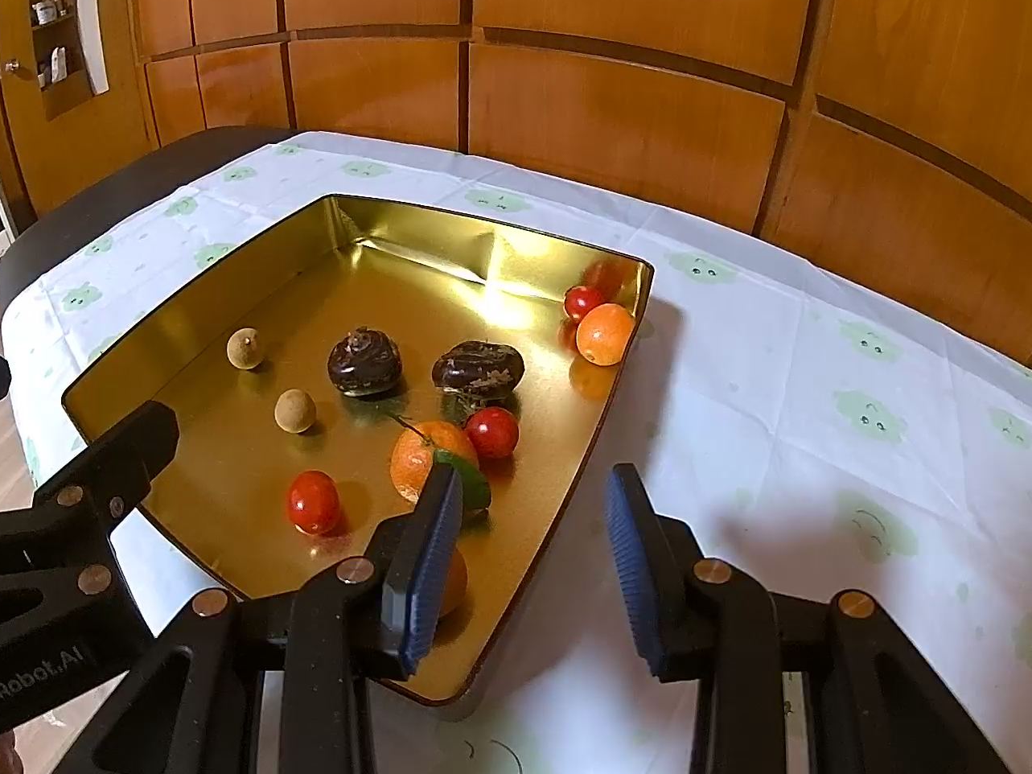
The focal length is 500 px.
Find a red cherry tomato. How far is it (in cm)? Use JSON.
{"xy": [491, 430], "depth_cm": 23.9}
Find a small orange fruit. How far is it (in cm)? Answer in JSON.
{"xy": [603, 332], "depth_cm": 29.3}
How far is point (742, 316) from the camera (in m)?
0.368
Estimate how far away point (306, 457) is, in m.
0.245
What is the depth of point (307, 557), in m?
0.203
